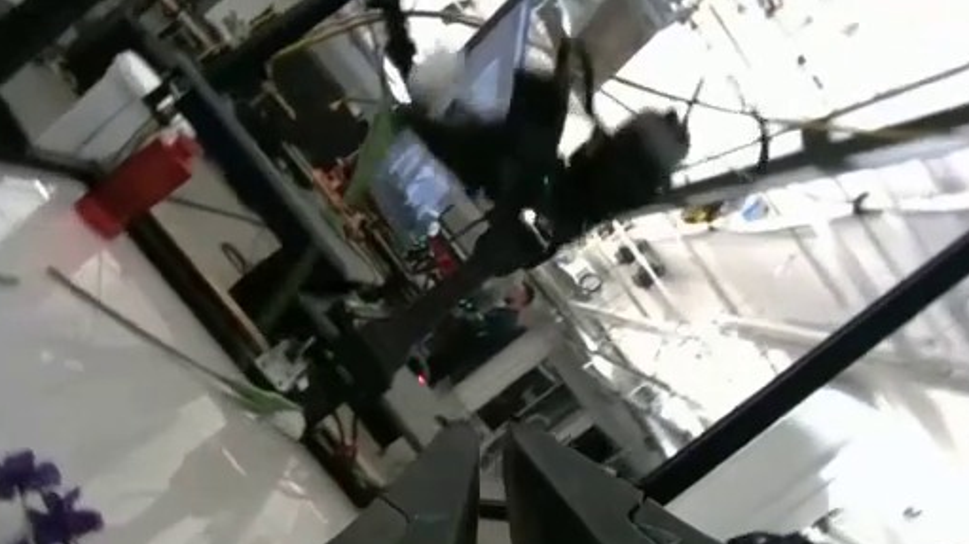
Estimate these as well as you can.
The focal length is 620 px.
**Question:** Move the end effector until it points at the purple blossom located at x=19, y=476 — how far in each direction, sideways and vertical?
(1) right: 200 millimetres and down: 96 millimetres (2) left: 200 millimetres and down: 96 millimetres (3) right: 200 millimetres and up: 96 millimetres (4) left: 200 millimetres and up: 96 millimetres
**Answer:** (2)

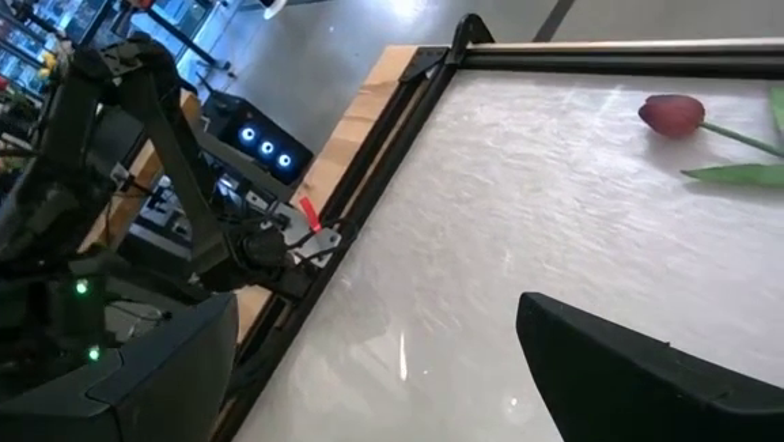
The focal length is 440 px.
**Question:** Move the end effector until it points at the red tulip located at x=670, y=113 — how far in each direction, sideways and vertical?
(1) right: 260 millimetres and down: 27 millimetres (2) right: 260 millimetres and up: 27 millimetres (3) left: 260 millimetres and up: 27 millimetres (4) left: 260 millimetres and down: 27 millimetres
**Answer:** (2)

